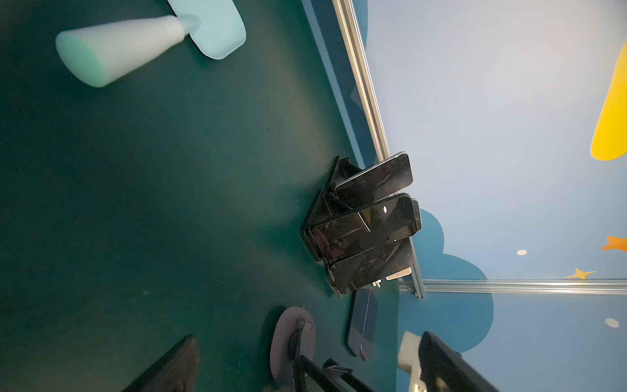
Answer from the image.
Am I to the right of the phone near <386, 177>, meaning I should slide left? No.
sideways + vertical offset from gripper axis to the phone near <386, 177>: To line the gripper up with the phone near <386, 177> in its own frame, it should move 5.8 inches to the right and 1.5 inches down.
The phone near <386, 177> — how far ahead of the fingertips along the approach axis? Along where the gripper points, the separation between its tips and the phone near <386, 177> is 12.7 inches.
